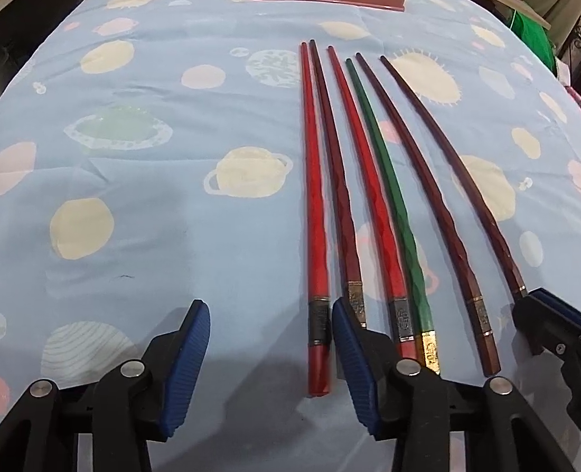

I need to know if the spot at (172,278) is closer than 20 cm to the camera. yep
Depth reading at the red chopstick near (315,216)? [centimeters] 15.1
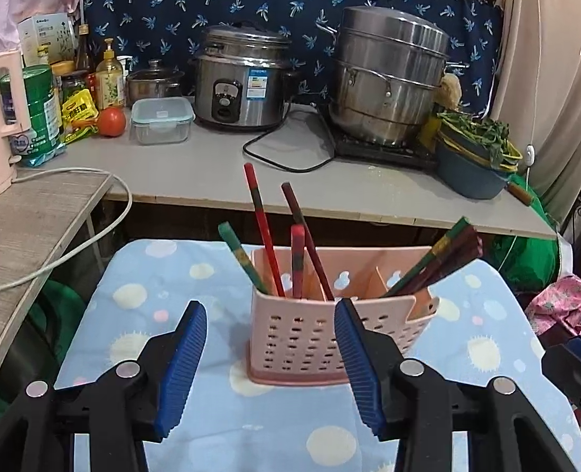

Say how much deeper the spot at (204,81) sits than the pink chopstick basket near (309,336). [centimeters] 42.4
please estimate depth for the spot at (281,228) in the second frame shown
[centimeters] 62.2
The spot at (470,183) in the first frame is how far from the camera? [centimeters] 17.6
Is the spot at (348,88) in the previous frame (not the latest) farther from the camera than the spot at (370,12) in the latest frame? nope
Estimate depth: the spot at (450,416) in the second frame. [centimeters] 5.7
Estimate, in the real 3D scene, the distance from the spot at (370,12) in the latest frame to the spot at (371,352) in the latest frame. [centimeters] 72.6
